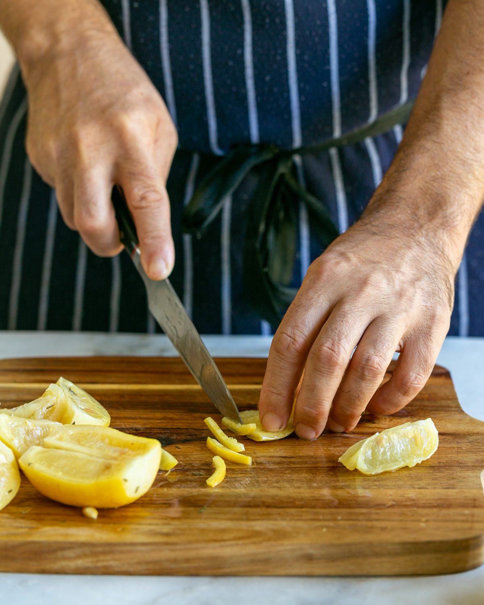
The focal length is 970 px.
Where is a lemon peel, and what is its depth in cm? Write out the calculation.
Location: (227, 452)
Edge pixels: (207, 442), (251, 463)
Size in pixels = sqrt((251 - 207)**2 + (463 - 442)**2) = 49 px
Physical size ~ 2.6 cm
Depth = focal length * physical size / size in pixels = 970 * 2.6 / 49 = 51.5 cm
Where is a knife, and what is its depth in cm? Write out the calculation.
Location: (175, 319)
Edge pixels: (113, 188), (236, 421)
Size in pixels = sqrt((236 - 113)**2 + (421 - 188)**2) = 263 px
Physical size ~ 15.7 cm
Depth = focal length * physical size / size in pixels = 970 * 15.7 / 263 = 57.9 cm
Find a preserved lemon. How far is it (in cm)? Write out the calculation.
Location: (92, 466)
Edge pixels: (20, 466), (159, 466)
Size in pixels = 159 - 20 = 139 px
Physical size ~ 6.8 cm
Depth = focal length * physical size / size in pixels = 970 * 6.8 / 139 = 47.5 cm
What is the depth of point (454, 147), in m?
0.601
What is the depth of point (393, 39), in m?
0.691
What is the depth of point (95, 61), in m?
0.623
